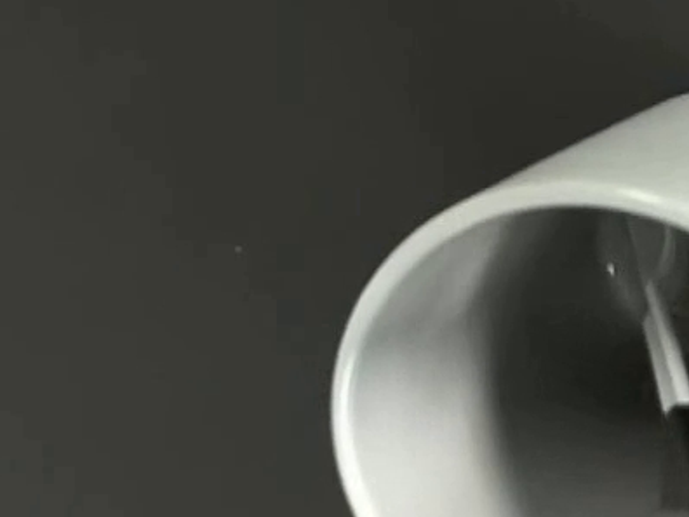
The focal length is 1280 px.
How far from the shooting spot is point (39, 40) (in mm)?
367

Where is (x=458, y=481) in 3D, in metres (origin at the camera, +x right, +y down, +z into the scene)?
(0.021, 0.040, 0.227)

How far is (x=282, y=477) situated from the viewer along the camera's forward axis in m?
0.375

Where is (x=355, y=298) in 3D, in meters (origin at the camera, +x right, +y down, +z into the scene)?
(0.004, 0.011, 0.347)

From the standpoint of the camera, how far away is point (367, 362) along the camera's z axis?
7.87 inches

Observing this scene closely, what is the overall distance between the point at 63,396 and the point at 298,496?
0.081 metres

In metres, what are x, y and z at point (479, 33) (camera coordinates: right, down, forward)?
(0.033, -0.054, 0.310)

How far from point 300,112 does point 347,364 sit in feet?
0.494

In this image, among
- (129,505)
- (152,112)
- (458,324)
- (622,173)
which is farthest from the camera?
(129,505)

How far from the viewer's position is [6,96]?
0.377 m

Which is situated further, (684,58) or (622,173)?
(684,58)

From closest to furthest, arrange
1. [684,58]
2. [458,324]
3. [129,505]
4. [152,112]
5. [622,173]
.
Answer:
[622,173] < [458,324] < [684,58] < [152,112] < [129,505]

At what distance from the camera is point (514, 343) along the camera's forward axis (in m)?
0.263

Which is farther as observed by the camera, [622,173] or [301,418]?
[301,418]

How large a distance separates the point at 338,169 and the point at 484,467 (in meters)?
0.122

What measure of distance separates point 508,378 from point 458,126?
84mm

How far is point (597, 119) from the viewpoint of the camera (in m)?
0.303

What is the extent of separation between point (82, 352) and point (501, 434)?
18.3cm

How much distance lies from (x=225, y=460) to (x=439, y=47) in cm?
14.2

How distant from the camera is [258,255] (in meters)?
0.356

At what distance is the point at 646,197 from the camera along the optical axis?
0.559 ft

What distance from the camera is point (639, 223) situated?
29.4 cm
